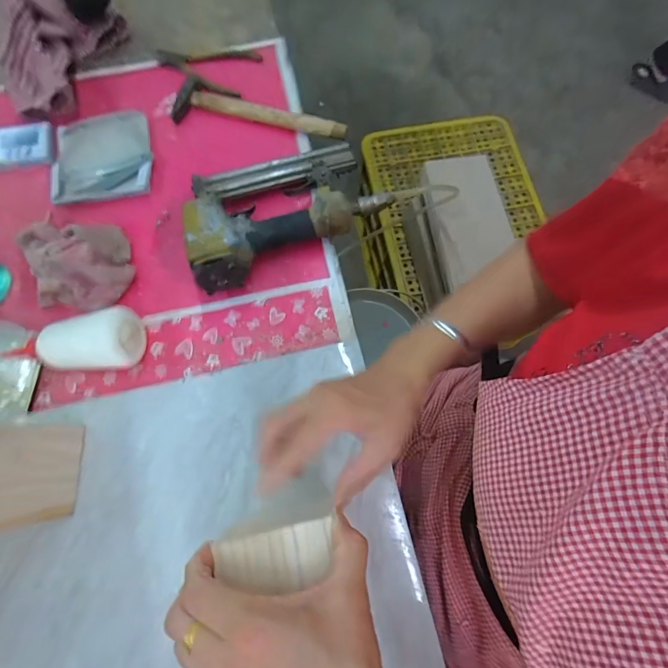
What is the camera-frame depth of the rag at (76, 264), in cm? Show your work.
Opposite edges: (18, 246), (131, 246)
Physical size parallel to the image plane ≈ 13.5 cm
Size in pixels = 131 − 18 = 113 px
Focal length ≈ 360 px
Depth = focal length × physical size / size in pixels = 360 × 13.5 / 113 = 43.0 cm
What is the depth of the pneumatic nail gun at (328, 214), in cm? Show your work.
Opposite edges: (186, 247), (355, 159)
Physical size parallel to the image plane ≈ 23.4 cm
Size in pixels = √((355 − 186)² + (247 − 159)²) = 191 px
Depth = focal length × physical size / size in pixels = 360 × 23.4 / 191 = 44.1 cm
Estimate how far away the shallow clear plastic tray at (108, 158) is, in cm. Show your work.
Opposite edges: (52, 166), (152, 165)
Physical size parallel to the image plane ≈ 13.7 cm
Size in pixels = √((152 − 52)² + (166 − 165)²) = 100 px
Depth = focal length × physical size / size in pixels = 360 × 13.7 / 100 = 49.3 cm
